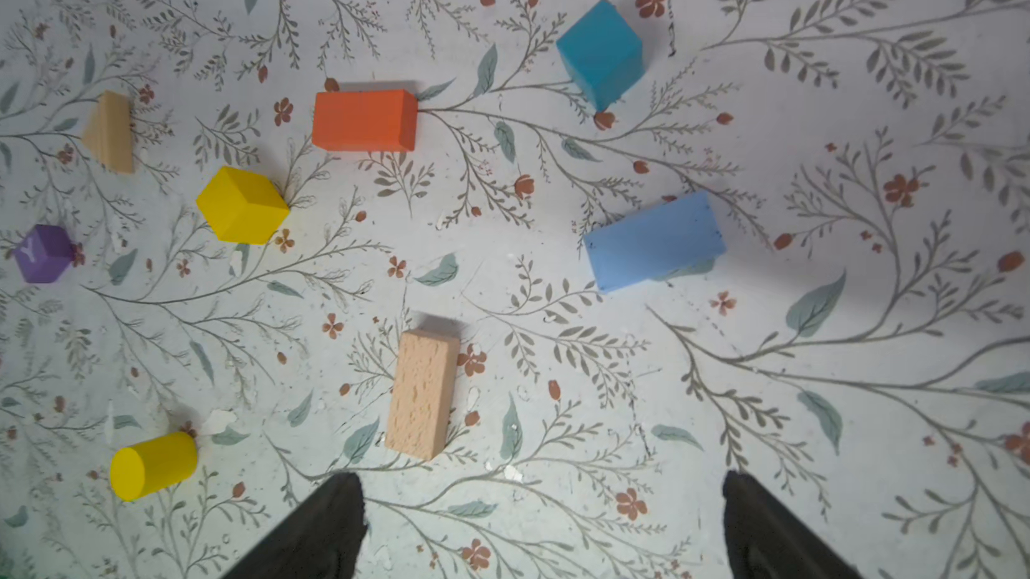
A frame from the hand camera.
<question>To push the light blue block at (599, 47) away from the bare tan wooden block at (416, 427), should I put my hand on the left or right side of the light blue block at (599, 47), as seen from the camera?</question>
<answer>left</answer>
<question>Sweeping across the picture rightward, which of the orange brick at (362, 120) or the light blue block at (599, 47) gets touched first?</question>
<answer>the orange brick</answer>
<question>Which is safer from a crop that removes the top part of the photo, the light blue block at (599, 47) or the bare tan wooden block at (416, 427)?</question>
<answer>the bare tan wooden block</answer>
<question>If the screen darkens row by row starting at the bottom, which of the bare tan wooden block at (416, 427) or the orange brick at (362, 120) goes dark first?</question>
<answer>the bare tan wooden block</answer>
